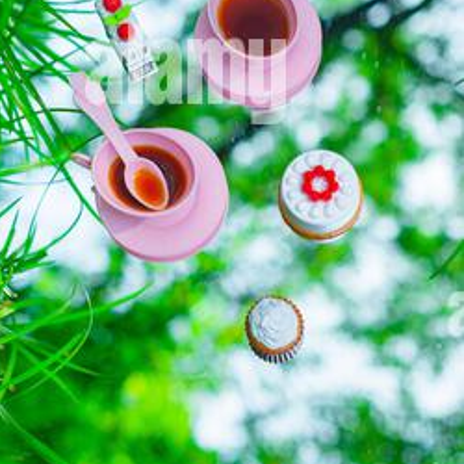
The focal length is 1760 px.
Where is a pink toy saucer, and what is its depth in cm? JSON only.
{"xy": [184, 227], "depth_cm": 113.8}
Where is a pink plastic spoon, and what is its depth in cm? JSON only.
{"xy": [134, 166], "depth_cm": 112.7}
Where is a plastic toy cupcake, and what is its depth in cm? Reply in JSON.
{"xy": [320, 195], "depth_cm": 114.4}
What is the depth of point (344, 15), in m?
1.192
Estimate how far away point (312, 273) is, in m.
1.153
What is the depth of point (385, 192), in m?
1.167
